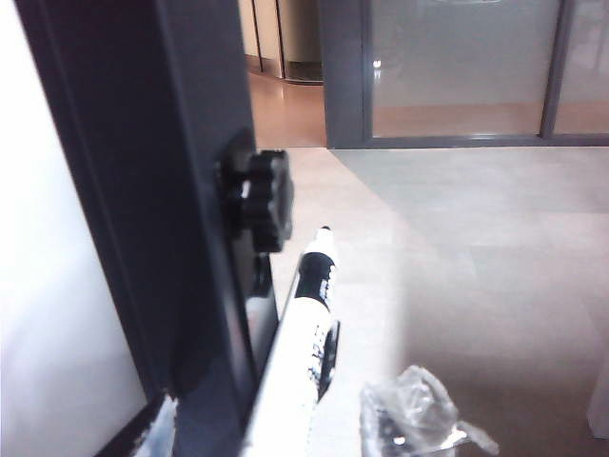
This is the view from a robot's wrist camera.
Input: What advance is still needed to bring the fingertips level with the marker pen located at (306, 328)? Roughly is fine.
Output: 24 mm.
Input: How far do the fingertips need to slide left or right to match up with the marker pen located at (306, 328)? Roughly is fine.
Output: Right: 8 mm.
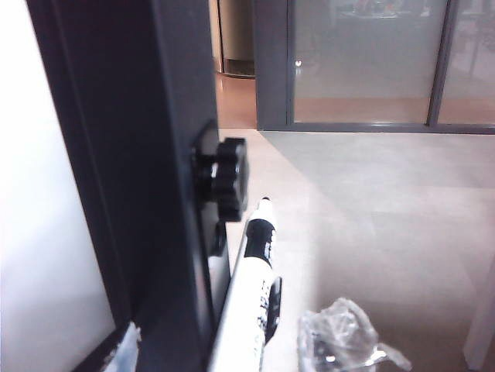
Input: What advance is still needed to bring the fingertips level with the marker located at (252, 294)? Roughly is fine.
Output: 16 mm.
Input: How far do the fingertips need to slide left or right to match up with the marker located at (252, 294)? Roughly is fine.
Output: Right: 9 mm.
